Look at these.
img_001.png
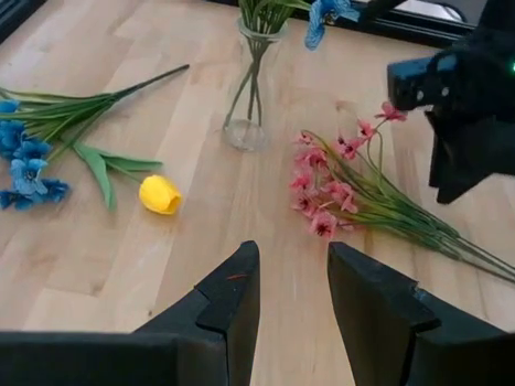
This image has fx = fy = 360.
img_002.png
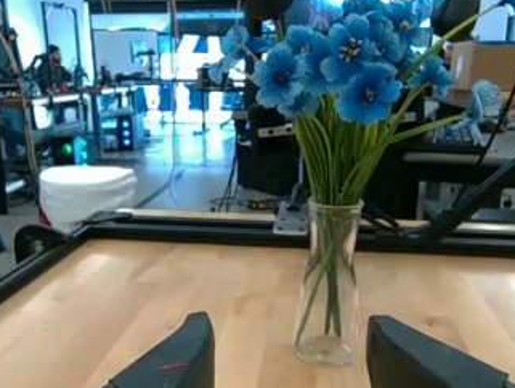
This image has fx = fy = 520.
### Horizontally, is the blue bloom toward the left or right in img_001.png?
left

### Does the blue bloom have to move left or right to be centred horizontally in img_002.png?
left

